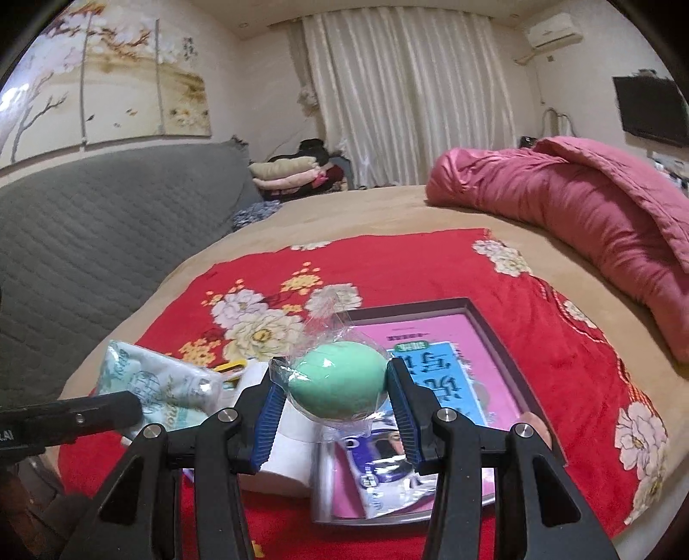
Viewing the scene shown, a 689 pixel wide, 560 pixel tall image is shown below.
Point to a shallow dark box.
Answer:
(491, 340)

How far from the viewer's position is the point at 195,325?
50.7 cm

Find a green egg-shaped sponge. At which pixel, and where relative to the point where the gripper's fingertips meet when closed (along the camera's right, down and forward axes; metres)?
[338, 384], offset (-0.002, 0.000, -0.025)

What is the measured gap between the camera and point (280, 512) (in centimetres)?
17.8

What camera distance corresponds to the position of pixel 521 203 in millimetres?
707

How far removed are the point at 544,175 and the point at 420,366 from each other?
751 millimetres

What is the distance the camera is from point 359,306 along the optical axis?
0.489 meters

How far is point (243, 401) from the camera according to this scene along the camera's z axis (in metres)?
0.085

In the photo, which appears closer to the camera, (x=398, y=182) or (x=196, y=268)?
(x=196, y=268)

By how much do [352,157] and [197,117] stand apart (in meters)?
1.639

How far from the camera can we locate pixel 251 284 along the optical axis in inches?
25.15

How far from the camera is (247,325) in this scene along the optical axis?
496 millimetres

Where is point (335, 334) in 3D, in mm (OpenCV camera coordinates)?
(-2, 20, 132)

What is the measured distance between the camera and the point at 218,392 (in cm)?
12.1

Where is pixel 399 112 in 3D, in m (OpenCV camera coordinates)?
(0.623, -1.906, 2.250)

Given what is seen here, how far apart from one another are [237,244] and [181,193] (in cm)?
42.5

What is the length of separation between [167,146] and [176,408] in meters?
1.491

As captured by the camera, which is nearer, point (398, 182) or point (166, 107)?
point (166, 107)

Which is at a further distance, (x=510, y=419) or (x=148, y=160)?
(x=148, y=160)
